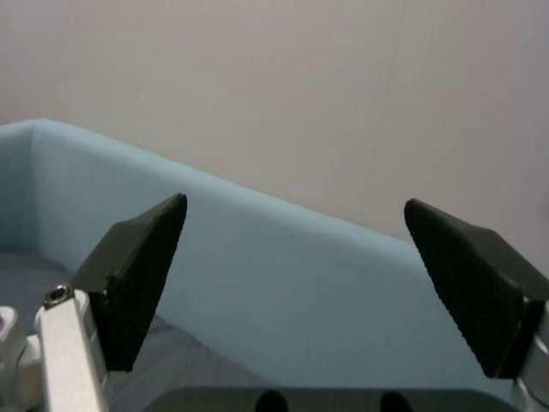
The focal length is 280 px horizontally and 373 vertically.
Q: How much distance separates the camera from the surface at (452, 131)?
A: That's 0.742 meters.
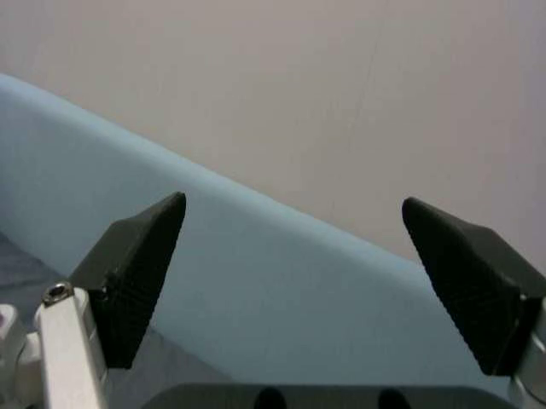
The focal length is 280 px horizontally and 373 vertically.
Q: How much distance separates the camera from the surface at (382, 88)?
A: That's 0.742 meters.
